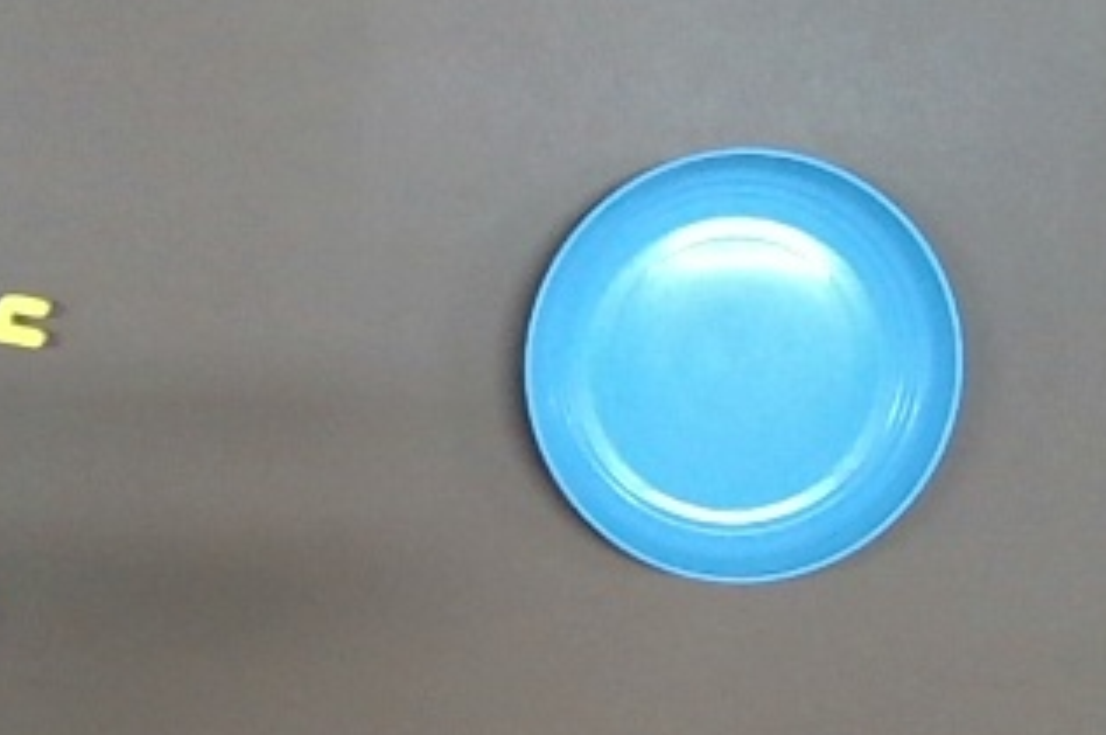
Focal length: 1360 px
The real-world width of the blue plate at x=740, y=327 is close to 20 centimetres.
